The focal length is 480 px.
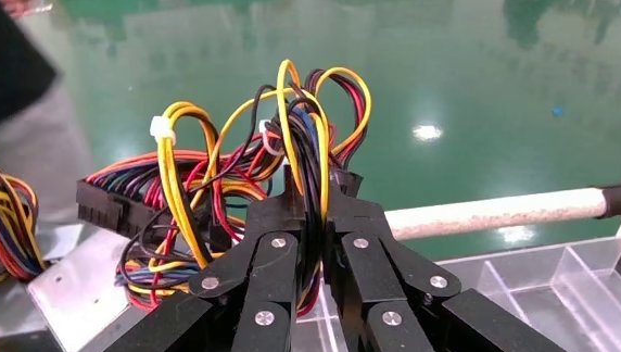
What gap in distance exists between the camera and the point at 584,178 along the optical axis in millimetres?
2111

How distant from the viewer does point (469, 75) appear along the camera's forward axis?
9.790 ft

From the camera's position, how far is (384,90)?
284.0 centimetres

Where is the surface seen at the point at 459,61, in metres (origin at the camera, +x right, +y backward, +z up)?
(0.972, -3.174, 0.751)

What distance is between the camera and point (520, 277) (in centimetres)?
45.0

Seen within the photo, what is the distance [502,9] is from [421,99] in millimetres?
1848

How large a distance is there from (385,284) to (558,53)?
3.66 m

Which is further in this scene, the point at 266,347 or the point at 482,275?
the point at 482,275

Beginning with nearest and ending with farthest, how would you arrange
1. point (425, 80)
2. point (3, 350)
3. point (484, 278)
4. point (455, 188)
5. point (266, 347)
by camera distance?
point (266, 347)
point (3, 350)
point (484, 278)
point (455, 188)
point (425, 80)

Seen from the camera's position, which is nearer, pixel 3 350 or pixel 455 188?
pixel 3 350

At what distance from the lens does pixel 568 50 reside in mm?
3307

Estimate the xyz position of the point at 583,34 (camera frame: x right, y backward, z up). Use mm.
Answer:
(1956, -3524, 1020)

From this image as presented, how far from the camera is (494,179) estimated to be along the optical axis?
6.903 feet

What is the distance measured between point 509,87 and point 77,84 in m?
2.65

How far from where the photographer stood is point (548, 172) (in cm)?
215.3

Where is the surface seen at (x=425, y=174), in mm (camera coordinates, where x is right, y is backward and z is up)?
(505, -2146, 7)

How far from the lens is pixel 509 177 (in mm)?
2124

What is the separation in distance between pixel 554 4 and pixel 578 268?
4.34 meters

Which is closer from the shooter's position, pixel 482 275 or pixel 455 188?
pixel 482 275

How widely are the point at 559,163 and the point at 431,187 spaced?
63.1 cm

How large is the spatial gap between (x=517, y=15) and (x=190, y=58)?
8.520ft

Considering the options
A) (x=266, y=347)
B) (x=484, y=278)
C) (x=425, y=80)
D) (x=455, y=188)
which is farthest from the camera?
(x=425, y=80)

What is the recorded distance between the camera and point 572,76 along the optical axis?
296.7 cm
